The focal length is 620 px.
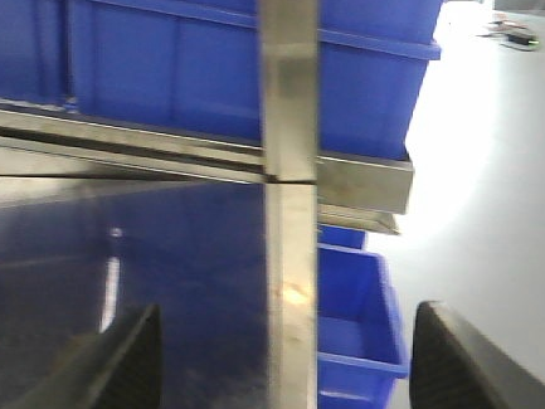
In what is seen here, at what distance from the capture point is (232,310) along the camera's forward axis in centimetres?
53.2

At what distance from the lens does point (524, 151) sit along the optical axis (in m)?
2.754

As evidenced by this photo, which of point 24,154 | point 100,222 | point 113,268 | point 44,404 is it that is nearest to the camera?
point 44,404

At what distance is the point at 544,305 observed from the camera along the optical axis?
182.3cm

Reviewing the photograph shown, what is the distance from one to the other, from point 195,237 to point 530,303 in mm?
1478

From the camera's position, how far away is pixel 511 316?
178.0 centimetres

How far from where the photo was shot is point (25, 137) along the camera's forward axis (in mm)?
790

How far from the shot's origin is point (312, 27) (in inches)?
25.84

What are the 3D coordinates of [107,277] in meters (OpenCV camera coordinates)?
(-0.151, 0.067, 0.576)

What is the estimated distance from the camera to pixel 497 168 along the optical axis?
2612 mm

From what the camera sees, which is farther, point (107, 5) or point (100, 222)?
point (107, 5)

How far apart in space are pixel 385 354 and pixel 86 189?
26.52 inches

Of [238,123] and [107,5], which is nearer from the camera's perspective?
[107,5]

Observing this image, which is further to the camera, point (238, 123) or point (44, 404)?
point (238, 123)

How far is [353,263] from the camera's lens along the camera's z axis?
1331 mm

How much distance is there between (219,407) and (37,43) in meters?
0.590

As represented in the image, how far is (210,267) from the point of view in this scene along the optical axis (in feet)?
1.932

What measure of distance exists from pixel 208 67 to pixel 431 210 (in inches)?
66.32

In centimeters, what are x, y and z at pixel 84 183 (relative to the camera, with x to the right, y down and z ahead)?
(-22.3, -2.6, 74.8)

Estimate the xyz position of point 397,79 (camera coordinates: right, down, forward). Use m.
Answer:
(0.157, -0.157, 0.780)

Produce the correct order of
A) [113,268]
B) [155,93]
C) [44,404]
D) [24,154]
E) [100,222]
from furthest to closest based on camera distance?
1. [155,93]
2. [24,154]
3. [100,222]
4. [113,268]
5. [44,404]

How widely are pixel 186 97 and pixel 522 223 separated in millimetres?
1748

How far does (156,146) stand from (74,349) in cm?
35.1
